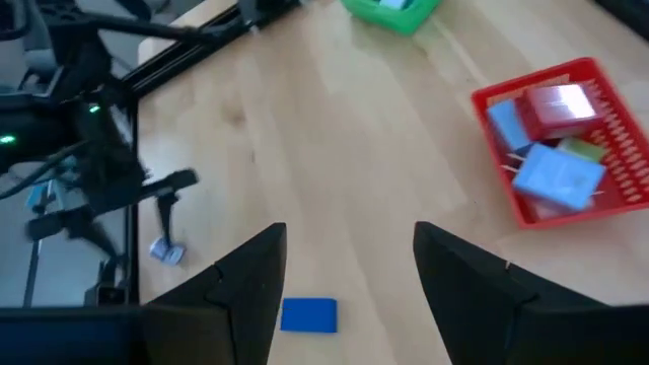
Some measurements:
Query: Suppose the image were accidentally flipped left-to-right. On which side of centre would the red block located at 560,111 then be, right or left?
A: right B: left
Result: B
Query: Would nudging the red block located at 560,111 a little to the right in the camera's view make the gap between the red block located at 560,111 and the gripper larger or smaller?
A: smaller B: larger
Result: B
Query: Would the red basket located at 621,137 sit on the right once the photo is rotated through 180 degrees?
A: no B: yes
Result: A
